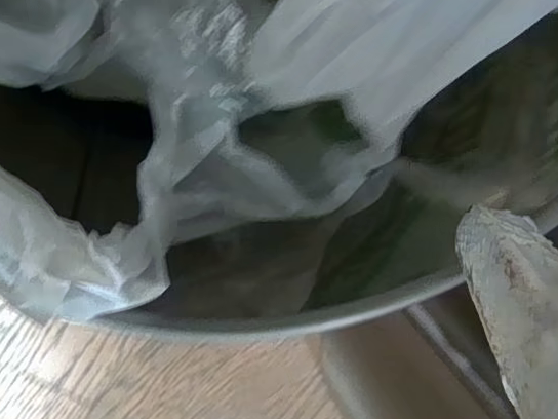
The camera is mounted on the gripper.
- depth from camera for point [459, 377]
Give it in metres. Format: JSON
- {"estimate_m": 0.372}
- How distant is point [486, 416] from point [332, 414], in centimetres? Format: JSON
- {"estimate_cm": 20.9}
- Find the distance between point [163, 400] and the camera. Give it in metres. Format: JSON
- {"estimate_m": 0.499}
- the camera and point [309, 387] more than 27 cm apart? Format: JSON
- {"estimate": true}
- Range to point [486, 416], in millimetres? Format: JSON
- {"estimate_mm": 347}
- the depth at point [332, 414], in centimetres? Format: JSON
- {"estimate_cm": 53.7}
